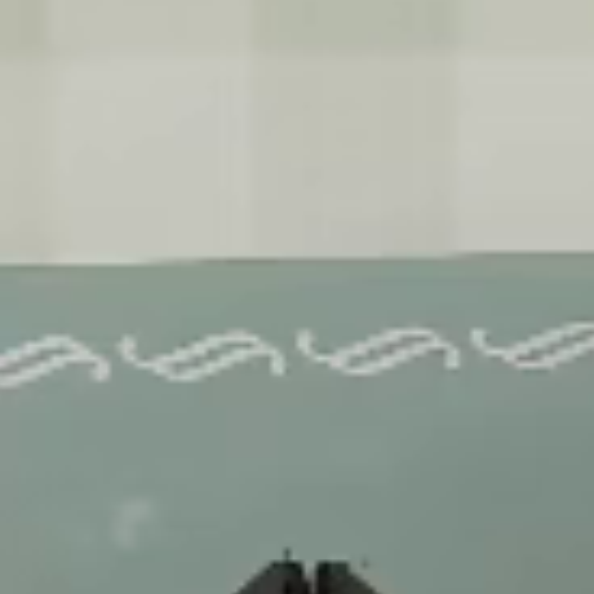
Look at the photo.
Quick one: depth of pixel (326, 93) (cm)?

That's 29.8 centimeters.

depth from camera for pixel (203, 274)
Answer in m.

Somewhere near 0.299 meters.

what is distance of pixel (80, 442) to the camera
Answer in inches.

The camera is 11.8 inches from pixel (80, 442).

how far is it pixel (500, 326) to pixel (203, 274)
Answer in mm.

Estimated: 59 millimeters.

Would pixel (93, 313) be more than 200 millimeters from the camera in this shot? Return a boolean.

True

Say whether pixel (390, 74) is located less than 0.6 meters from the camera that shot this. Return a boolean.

True

